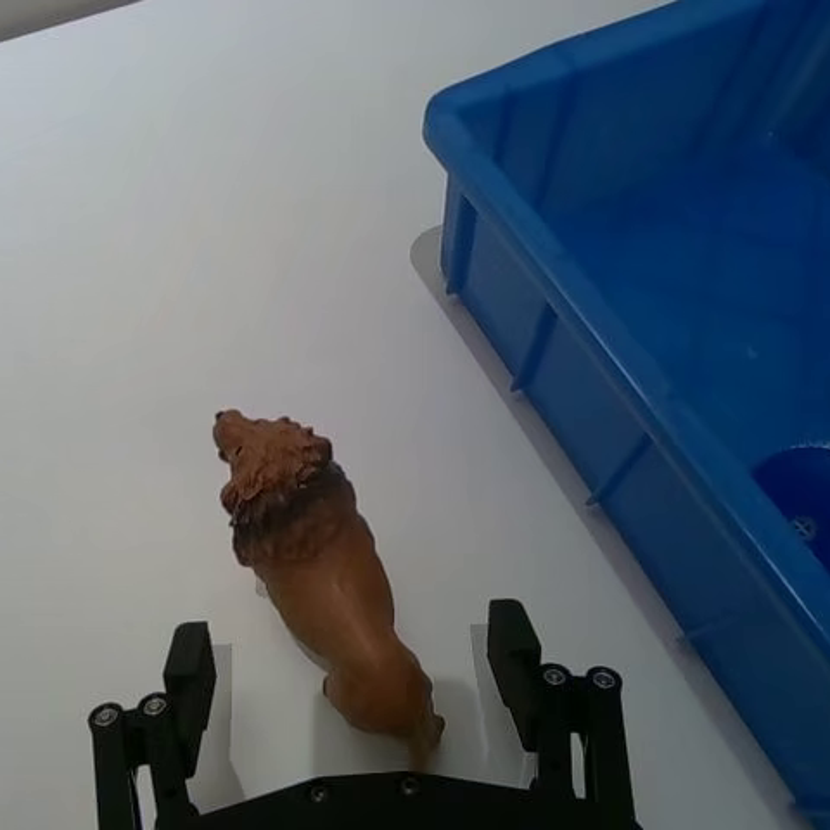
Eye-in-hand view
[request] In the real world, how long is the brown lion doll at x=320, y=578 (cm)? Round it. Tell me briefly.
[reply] Physically, the brown lion doll at x=320, y=578 is about 7 centimetres in length.
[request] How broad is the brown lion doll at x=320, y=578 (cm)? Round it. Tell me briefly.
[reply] The brown lion doll at x=320, y=578 is roughly 3 centimetres across.
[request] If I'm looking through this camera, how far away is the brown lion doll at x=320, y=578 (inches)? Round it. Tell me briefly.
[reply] The camera is separated from the brown lion doll at x=320, y=578 by 6 inches.
